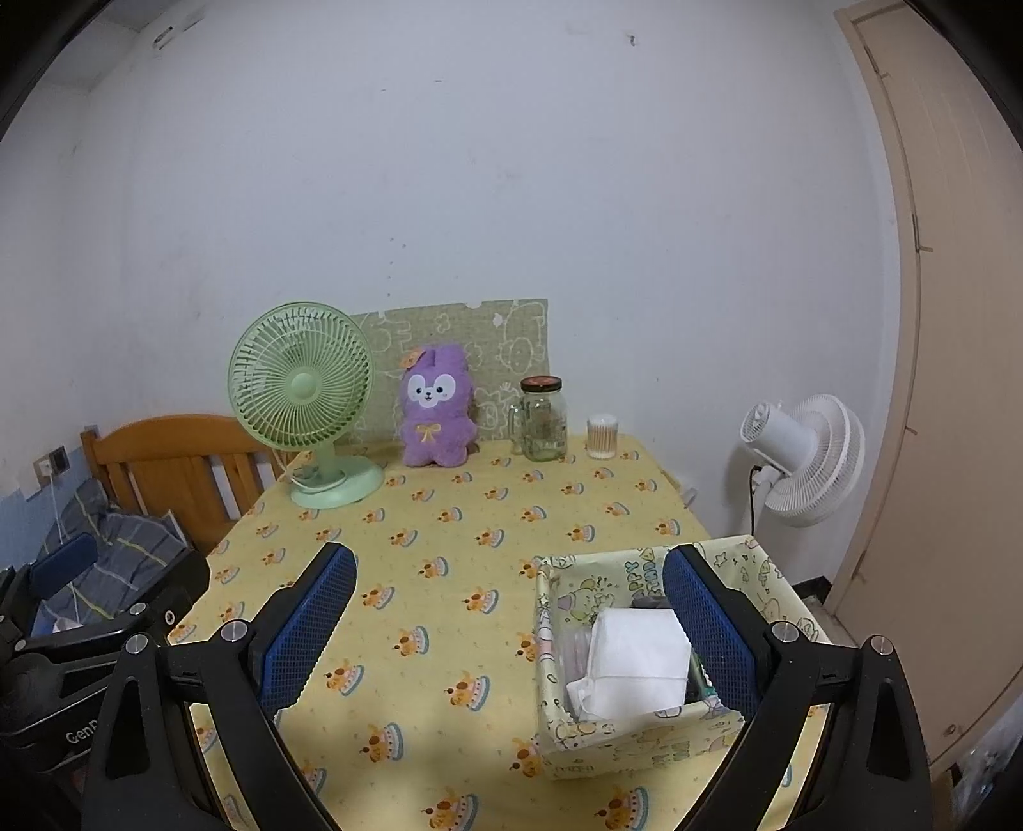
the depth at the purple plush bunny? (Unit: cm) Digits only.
67.0
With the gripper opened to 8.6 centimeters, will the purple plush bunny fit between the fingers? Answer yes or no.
no
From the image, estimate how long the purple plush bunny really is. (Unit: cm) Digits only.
21.8
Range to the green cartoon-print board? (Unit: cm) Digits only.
72.9
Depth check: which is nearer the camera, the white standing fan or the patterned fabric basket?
patterned fabric basket
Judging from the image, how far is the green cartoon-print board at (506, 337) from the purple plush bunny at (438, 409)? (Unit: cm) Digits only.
19.0
